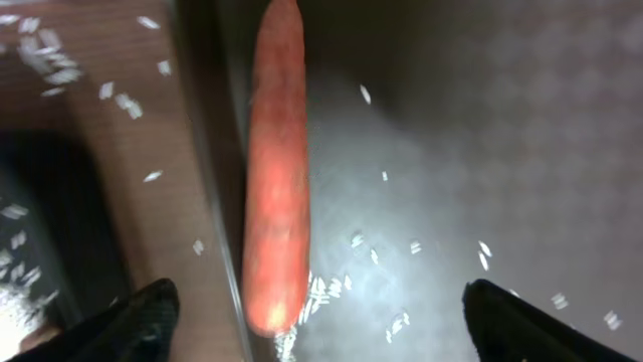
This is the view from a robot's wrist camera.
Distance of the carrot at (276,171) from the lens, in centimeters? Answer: 12.1 cm
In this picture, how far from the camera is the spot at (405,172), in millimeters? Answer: 143 mm
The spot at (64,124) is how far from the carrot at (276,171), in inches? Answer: 3.8 in
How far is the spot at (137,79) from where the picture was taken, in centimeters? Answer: 13.2 cm
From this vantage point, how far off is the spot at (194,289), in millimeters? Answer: 166 mm
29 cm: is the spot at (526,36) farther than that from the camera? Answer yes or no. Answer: no
